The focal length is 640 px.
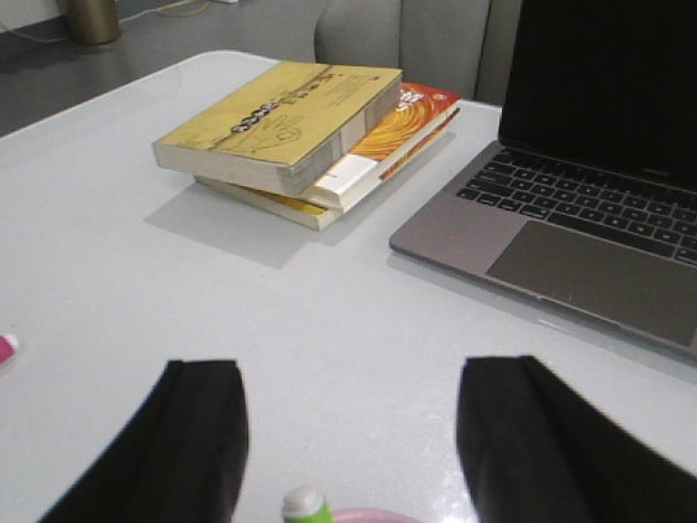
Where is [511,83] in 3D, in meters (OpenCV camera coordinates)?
(0.158, -0.172, 0.620)

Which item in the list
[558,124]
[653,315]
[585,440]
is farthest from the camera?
[558,124]

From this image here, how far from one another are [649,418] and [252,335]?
256 millimetres

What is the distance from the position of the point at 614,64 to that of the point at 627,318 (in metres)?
0.246

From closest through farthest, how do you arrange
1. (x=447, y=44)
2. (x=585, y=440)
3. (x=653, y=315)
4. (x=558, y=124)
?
(x=585, y=440) → (x=653, y=315) → (x=558, y=124) → (x=447, y=44)

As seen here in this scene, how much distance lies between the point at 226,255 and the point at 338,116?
0.158m

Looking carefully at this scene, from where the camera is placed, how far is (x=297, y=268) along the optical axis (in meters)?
0.511

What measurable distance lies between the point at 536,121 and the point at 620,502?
1.950 ft

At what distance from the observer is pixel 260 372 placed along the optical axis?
424 mm

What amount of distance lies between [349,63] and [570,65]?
501mm

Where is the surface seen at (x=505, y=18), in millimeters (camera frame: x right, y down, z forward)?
(247, -382, 1004)

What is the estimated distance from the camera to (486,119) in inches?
28.24

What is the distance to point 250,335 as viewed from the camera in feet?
1.482

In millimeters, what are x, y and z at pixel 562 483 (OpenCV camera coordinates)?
(27, 28, 84)

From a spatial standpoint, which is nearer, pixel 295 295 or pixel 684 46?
pixel 295 295

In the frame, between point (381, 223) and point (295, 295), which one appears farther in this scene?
point (381, 223)

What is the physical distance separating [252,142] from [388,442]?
28.1cm

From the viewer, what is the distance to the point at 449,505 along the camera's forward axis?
34.9cm

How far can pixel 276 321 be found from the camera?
0.462 metres

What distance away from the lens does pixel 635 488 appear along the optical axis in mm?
76

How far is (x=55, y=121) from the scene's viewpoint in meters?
0.737

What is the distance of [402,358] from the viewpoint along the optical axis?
431mm

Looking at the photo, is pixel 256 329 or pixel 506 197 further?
pixel 506 197
